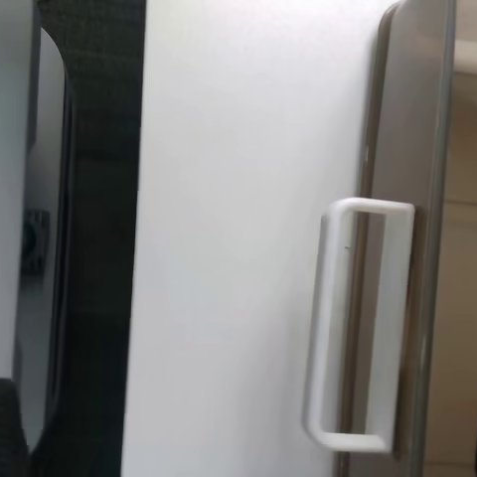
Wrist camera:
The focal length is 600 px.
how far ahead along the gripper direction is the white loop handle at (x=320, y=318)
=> 105 mm
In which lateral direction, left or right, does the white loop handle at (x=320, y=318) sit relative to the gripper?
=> right
